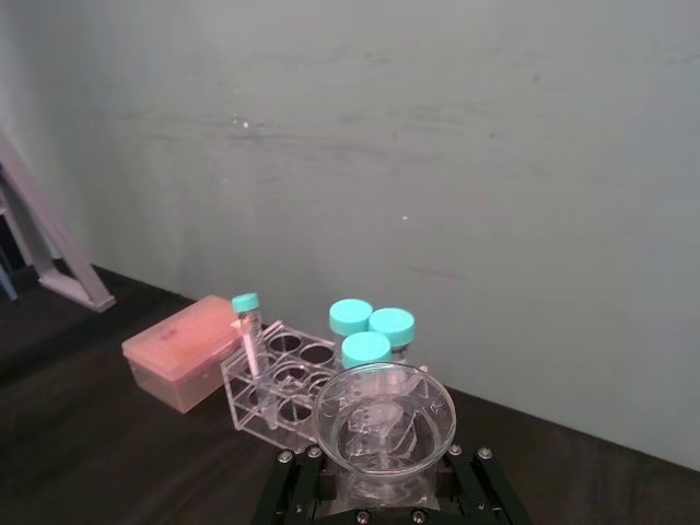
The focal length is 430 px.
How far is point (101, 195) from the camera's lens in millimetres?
1174

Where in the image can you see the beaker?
(383, 420)

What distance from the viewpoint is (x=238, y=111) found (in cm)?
79.1

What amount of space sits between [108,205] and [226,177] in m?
0.506

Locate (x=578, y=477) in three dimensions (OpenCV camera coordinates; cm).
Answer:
(17.8, 16.7, 33.3)

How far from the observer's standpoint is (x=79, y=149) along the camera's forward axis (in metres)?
1.138

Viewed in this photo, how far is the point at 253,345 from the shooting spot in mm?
366

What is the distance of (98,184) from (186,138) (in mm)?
431

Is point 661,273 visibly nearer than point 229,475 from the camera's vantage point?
No

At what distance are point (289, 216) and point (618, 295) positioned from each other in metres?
0.560

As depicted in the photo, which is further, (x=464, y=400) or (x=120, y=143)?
(x=120, y=143)

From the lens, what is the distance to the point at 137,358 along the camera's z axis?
0.421 metres

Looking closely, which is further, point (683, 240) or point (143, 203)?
point (143, 203)

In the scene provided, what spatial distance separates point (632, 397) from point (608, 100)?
1.389 ft

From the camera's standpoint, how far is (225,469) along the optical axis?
35.9cm

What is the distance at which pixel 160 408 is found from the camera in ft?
1.387

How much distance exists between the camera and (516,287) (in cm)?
64.8

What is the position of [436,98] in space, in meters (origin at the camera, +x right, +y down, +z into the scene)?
(0.121, -0.229, 0.596)
